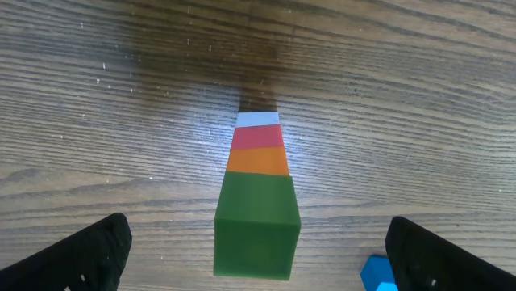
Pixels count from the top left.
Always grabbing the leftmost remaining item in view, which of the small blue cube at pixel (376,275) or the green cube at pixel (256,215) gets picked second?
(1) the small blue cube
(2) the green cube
1
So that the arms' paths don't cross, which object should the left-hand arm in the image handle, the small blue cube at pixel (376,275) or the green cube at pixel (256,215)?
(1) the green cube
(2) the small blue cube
1
